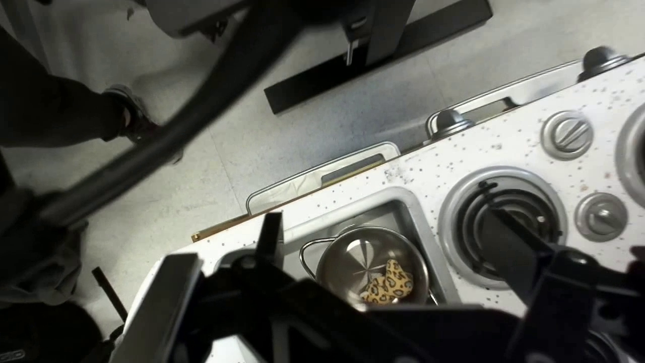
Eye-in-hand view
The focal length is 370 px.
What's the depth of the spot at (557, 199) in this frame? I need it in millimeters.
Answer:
390 millimeters
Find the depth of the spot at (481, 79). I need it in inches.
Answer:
36.8 inches
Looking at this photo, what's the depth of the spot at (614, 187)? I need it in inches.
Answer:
15.5 inches
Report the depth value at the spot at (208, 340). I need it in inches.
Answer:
3.4 inches
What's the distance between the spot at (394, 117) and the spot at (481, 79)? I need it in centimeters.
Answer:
23.8 centimeters
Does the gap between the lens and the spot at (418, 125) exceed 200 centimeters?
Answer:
nope
